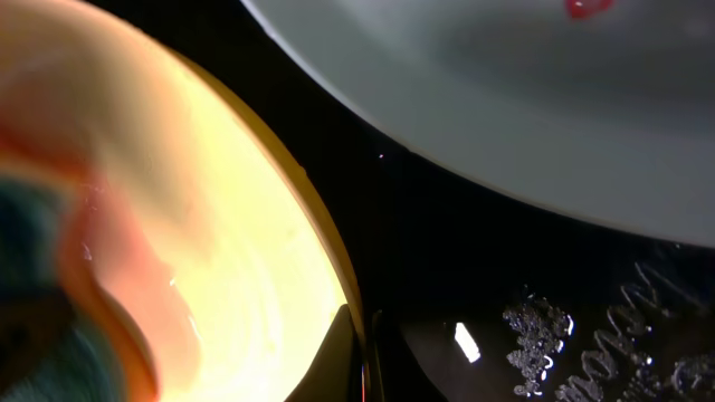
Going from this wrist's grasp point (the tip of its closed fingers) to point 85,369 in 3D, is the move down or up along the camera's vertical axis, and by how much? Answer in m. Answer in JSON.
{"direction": "down", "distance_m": 0.026}

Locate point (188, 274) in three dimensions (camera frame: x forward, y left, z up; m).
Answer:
(0.121, 0.056, -0.025)

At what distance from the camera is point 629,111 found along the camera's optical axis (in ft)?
0.214

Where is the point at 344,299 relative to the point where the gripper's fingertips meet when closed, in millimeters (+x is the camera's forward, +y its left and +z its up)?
(6, 2, 7)

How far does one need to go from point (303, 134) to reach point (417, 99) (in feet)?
0.107

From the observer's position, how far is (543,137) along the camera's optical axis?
0.229 feet

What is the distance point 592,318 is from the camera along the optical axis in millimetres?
81

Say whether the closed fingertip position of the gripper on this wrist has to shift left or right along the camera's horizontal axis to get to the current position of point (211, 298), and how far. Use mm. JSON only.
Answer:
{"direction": "left", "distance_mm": 47}

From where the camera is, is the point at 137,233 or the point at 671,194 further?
the point at 137,233

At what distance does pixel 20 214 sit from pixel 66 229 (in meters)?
0.013

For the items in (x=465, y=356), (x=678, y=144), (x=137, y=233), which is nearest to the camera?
(x=678, y=144)

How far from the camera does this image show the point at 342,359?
65mm

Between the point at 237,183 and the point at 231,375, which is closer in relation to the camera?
the point at 237,183

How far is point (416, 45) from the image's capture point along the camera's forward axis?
0.243 ft

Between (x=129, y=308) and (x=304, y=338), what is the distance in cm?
7.1

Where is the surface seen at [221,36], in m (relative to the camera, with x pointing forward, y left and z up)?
(0.093, 0.034, 0.042)

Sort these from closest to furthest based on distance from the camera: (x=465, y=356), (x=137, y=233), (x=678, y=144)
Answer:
(x=678, y=144) → (x=465, y=356) → (x=137, y=233)

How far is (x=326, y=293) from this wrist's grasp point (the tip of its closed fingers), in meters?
0.014

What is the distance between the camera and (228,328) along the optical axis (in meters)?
0.122

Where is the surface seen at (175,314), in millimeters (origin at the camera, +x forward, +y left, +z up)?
(128, 63, -41)

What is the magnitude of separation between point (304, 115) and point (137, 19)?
0.183ft

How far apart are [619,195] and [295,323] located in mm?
89

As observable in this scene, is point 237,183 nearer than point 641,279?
No

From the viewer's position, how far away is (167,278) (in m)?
0.125

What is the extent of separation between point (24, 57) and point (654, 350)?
18.5cm

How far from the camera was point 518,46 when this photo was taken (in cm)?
6.7

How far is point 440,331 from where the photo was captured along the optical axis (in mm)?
96
